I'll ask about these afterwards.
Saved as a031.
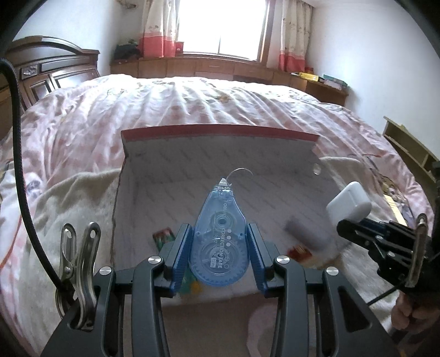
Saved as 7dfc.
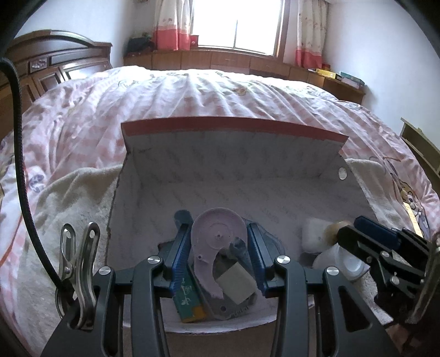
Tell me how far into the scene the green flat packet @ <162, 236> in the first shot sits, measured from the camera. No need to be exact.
0.17 meters
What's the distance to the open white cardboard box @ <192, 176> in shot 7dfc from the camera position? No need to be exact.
0.20 meters
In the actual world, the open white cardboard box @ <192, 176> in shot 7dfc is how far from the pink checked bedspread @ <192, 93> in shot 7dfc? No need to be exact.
0.26 meters
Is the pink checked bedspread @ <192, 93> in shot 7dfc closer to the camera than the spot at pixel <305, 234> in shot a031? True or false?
False
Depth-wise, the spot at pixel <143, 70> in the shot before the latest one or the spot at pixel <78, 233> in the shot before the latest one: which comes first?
The spot at pixel <78, 233> in the shot before the latest one
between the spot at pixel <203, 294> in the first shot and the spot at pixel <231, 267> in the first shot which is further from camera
The spot at pixel <203, 294> in the first shot
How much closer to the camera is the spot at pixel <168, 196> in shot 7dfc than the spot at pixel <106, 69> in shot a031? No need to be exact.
1.16 meters
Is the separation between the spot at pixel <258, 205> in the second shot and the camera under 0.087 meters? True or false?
False
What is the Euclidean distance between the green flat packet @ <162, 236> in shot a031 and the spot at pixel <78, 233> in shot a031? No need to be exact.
0.12 meters
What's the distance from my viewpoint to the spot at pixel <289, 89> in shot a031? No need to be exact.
1.20 meters
